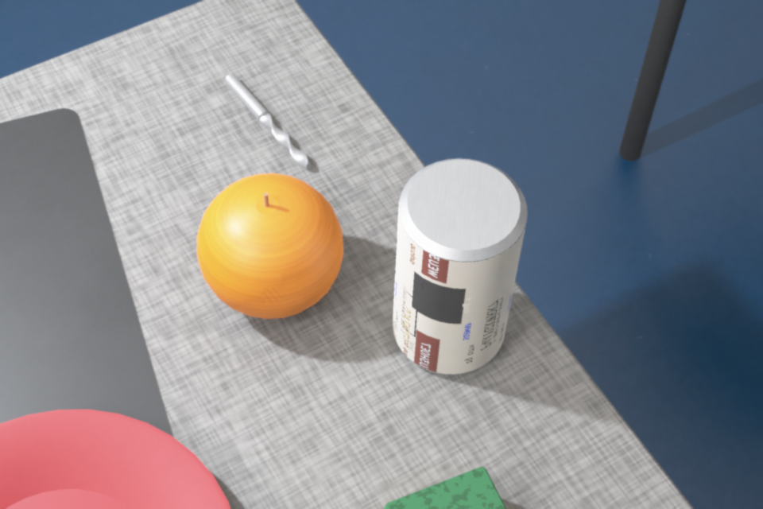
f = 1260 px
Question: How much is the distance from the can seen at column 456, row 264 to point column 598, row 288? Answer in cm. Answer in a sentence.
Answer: The can seen at column 456, row 264 and point column 598, row 288 are 89.2 centimetres apart.

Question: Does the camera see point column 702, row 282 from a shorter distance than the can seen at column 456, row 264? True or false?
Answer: false

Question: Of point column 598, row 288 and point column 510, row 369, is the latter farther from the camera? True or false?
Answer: false

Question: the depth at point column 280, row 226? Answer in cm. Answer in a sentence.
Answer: The distance between the lens and point column 280, row 226 is 69.1 centimetres.

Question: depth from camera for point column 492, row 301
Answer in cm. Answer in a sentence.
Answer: In this image, the depth of point column 492, row 301 is roughly 66.8 centimetres.

